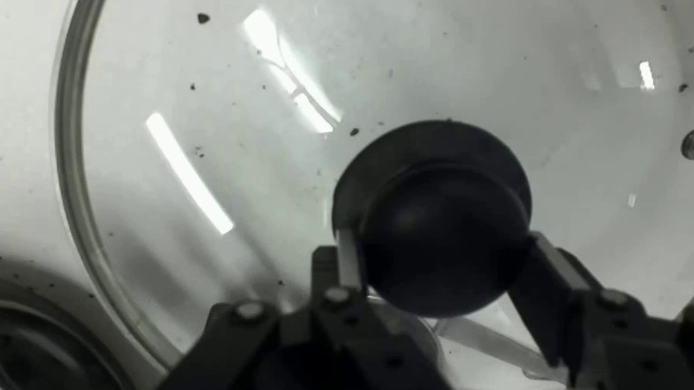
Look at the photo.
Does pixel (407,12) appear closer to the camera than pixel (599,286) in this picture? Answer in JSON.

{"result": false}

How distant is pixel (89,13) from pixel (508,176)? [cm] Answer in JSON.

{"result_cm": 14.1}

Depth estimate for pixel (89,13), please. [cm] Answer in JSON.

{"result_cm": 18.2}

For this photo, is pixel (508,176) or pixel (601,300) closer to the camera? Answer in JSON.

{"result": "pixel (601,300)"}

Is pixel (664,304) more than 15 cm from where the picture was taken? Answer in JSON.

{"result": true}

